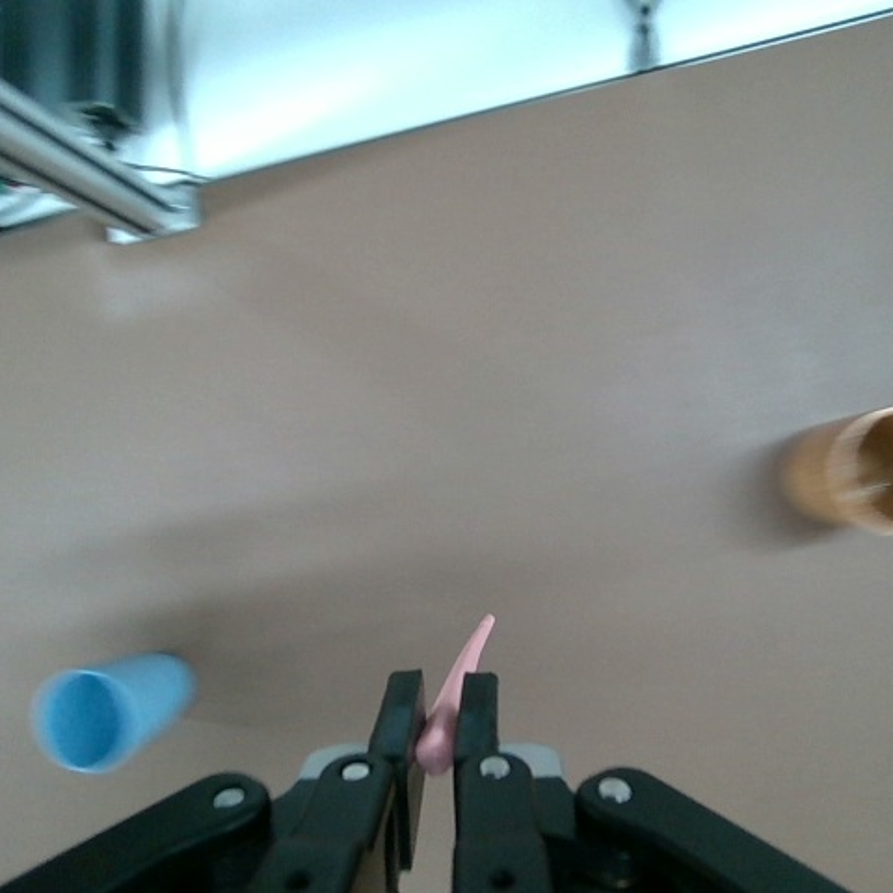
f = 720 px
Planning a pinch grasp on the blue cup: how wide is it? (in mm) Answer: around 76 mm
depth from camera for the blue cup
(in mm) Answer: around 596 mm
